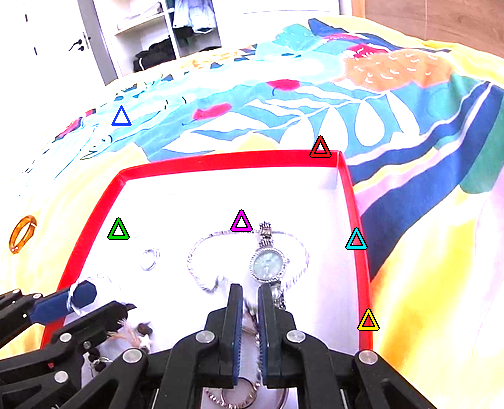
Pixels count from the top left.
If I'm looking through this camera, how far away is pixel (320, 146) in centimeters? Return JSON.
{"estimate_cm": 23}
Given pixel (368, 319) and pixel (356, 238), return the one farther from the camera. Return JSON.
{"estimate": "pixel (356, 238)"}
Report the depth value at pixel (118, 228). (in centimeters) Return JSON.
{"estimate_cm": 20}
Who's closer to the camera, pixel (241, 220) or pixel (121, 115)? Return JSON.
{"estimate": "pixel (241, 220)"}
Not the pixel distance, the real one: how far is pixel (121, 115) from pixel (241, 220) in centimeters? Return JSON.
{"estimate_cm": 47}
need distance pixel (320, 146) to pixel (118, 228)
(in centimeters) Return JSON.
{"estimate_cm": 22}
